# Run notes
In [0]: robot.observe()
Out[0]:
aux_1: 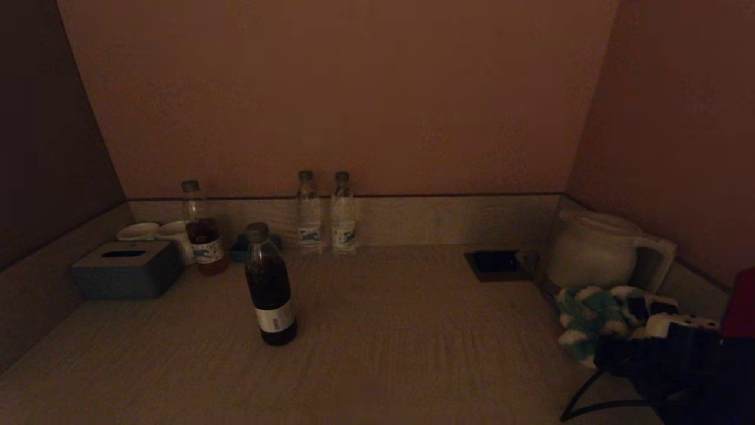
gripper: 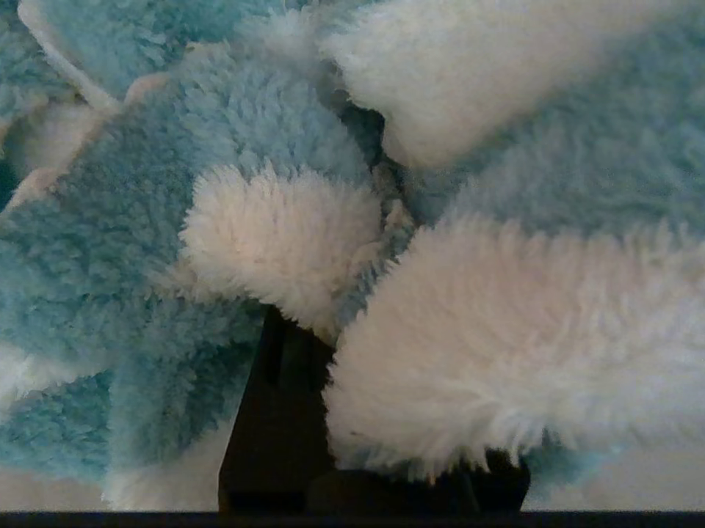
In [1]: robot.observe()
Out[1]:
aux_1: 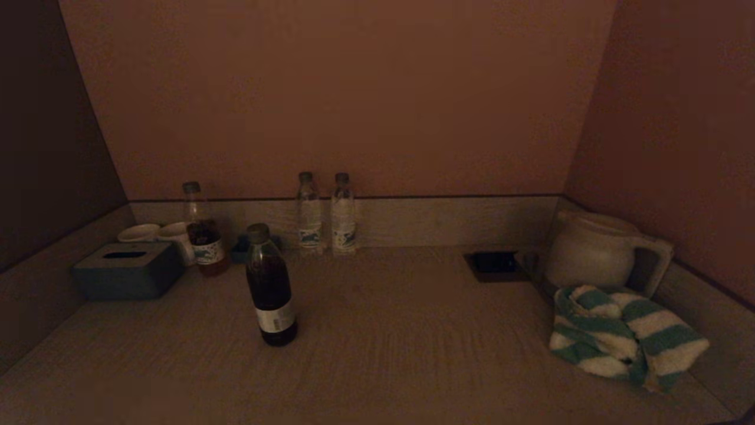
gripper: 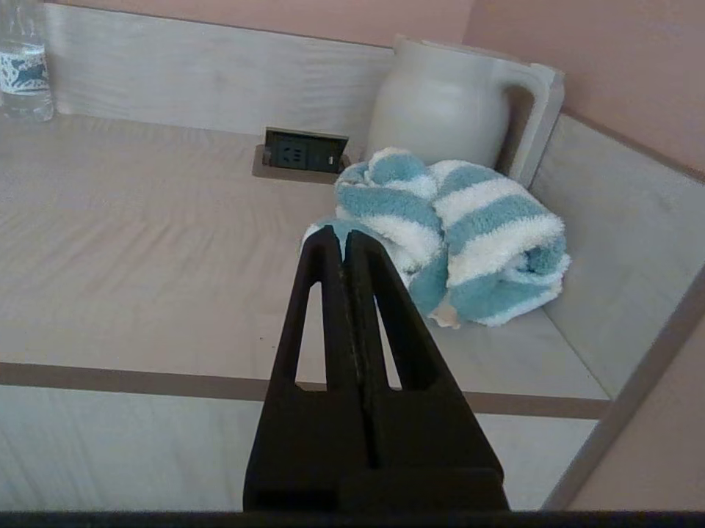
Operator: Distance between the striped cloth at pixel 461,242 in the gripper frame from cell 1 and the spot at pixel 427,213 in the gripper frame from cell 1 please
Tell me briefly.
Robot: My estimate is 4.8 cm.
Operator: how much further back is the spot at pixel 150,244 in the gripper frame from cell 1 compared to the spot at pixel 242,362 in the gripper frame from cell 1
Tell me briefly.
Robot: Roughly 10.7 cm.
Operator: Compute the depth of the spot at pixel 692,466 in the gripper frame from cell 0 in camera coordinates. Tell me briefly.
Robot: 15.0 cm, roughly.
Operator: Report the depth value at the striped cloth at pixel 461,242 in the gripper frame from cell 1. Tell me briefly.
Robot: About 36.2 cm.
